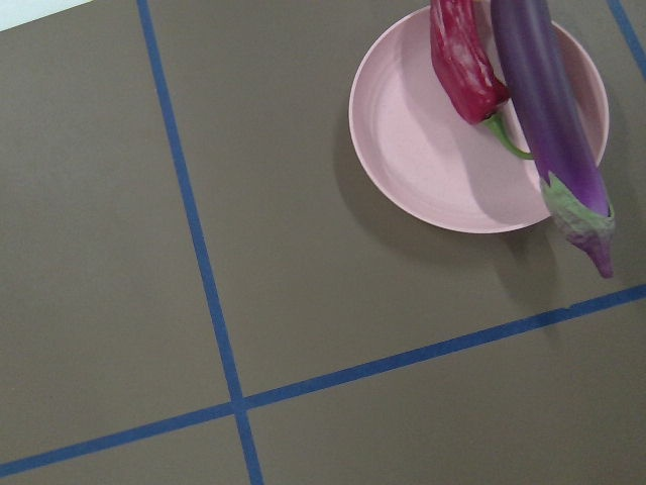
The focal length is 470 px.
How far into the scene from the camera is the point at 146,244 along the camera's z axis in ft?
1.327

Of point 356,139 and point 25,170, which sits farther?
point 25,170

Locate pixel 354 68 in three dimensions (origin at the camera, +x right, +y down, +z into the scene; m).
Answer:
(0.028, -0.157, 0.417)

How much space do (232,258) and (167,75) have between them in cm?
18.4

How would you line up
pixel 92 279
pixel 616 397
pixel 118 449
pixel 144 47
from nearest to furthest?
pixel 616 397, pixel 118 449, pixel 92 279, pixel 144 47

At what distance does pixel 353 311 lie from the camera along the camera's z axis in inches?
14.96

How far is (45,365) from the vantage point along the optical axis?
39.4 cm

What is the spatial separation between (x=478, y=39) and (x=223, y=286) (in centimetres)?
28.1

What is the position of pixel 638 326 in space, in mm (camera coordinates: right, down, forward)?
(243, 63, 360)

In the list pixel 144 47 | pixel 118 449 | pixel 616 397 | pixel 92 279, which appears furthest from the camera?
pixel 144 47

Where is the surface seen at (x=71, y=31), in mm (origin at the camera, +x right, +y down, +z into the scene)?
(-241, -204, 447)

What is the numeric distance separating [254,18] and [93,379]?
0.349 metres

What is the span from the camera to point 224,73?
42.7 centimetres

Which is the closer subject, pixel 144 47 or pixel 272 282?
pixel 272 282

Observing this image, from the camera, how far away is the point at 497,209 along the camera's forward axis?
14.73 inches

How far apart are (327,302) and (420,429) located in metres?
0.121

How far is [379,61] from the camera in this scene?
0.390 metres

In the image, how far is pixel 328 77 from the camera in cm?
41.8

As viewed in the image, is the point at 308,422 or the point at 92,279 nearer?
the point at 308,422

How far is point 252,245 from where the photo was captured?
0.396 metres

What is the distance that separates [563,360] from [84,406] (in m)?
0.385

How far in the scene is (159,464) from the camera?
0.373 m

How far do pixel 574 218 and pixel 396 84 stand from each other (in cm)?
18.1
